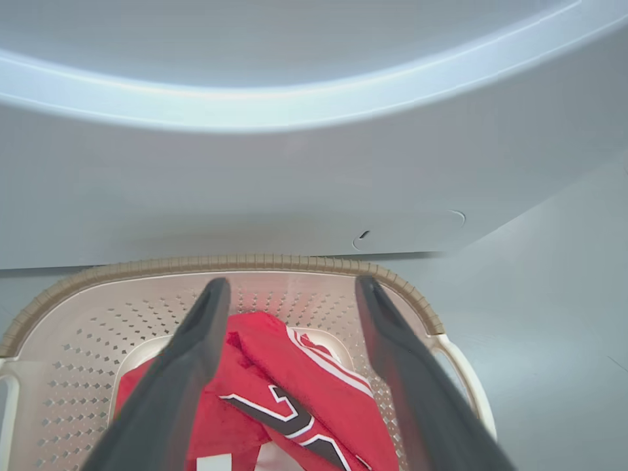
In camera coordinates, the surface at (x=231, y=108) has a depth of 15 cm.
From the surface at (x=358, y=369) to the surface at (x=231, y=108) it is 23 cm.
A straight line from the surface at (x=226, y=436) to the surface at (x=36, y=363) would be 13 cm long.
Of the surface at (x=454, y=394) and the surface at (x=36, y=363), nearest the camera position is the surface at (x=454, y=394).
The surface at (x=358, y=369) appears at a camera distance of 27 cm.
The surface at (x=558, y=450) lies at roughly 35 cm from the camera.
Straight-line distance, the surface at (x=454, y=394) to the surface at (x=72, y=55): 18 cm.
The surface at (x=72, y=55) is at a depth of 12 cm.
